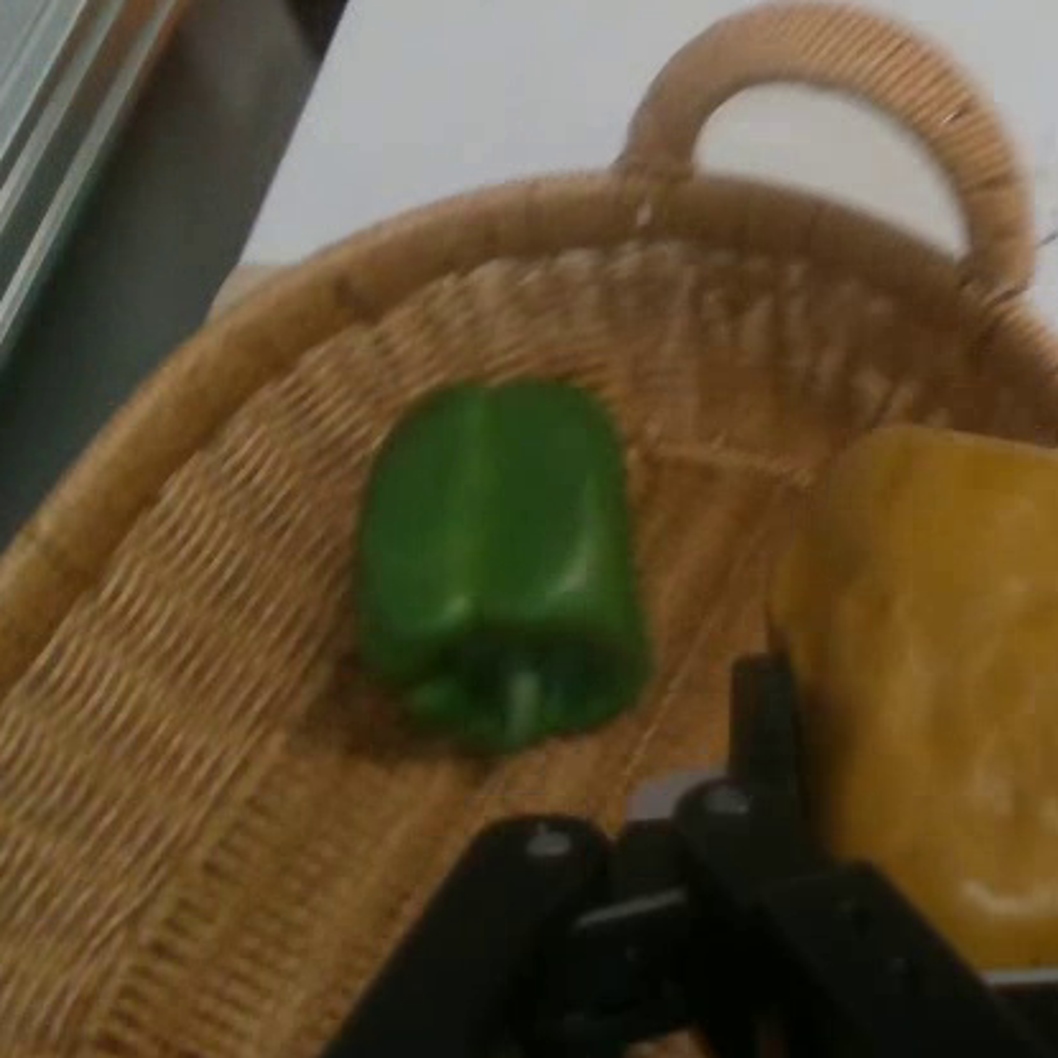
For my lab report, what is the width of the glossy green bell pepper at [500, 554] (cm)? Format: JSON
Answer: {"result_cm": 6.3}
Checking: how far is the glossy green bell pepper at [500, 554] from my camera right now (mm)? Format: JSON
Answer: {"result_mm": 345}
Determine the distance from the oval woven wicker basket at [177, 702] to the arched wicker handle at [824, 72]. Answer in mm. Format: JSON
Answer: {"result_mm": 217}
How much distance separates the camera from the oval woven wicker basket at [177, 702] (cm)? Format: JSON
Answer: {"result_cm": 38.0}
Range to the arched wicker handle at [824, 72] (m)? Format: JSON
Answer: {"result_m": 0.348}
